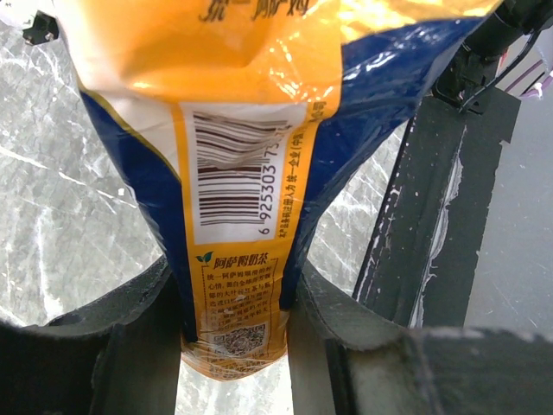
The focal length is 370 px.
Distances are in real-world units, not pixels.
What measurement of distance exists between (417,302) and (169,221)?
14.72 inches

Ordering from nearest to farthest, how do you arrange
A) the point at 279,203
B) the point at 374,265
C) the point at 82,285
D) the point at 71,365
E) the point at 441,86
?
the point at 71,365 → the point at 279,203 → the point at 82,285 → the point at 374,265 → the point at 441,86

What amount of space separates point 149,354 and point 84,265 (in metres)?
0.297

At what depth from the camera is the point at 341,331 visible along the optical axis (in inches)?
2.82

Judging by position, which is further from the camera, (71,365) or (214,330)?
(214,330)

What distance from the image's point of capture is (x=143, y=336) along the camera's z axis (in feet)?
0.260

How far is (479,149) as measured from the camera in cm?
45.6

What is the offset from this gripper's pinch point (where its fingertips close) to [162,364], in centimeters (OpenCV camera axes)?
(-1.5, 2.2, -5.4)

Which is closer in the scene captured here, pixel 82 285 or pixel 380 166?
pixel 82 285

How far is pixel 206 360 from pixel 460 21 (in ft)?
0.370

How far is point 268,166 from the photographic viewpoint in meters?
0.066

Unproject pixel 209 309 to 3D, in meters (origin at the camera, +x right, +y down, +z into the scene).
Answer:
(-0.018, 0.027, 0.097)

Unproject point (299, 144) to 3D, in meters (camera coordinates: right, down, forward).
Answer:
(0.004, -0.011, 0.065)

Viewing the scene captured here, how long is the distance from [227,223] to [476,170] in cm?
44.6

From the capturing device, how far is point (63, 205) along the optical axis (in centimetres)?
34.7

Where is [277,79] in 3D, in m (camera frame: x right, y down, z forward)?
(0.000, -0.018, 0.054)

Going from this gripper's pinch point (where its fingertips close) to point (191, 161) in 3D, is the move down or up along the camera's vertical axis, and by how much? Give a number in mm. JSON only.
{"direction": "up", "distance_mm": 26}

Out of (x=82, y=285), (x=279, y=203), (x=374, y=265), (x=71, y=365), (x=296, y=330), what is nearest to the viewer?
(x=71, y=365)

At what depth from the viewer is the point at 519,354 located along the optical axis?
0.034m

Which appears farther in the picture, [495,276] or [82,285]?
[495,276]

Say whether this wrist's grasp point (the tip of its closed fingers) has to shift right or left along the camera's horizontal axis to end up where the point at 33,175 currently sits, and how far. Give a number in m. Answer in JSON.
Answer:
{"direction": "left", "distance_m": 0.222}

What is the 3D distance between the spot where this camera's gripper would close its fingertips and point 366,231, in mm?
280

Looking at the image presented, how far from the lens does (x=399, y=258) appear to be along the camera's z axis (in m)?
0.403

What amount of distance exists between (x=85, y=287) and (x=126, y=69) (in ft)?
1.110

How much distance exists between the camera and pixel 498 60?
483 mm

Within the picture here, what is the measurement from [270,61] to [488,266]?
1.453ft

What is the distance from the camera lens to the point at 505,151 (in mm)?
462
